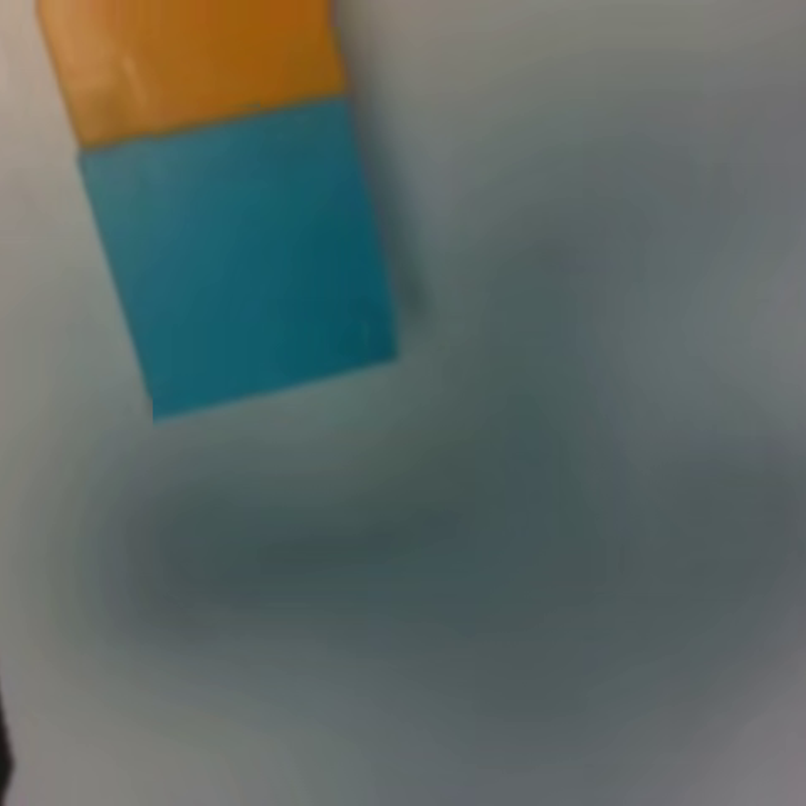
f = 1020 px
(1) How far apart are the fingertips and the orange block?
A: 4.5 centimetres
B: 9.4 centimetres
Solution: B
